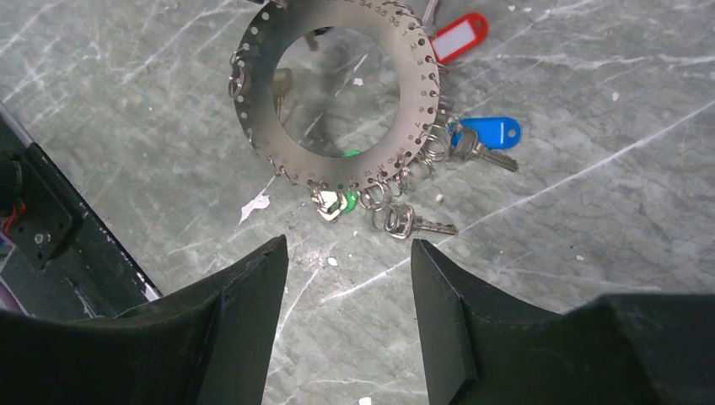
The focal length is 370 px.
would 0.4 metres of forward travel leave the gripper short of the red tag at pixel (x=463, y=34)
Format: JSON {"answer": false}
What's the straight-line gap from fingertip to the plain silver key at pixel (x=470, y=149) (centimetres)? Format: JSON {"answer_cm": 14.0}
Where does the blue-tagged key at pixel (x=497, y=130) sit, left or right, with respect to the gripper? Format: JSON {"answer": "right"}
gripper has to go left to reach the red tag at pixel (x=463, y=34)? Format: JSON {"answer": false}
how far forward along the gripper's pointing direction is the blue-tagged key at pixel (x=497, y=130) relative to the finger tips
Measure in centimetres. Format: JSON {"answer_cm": 11.6}
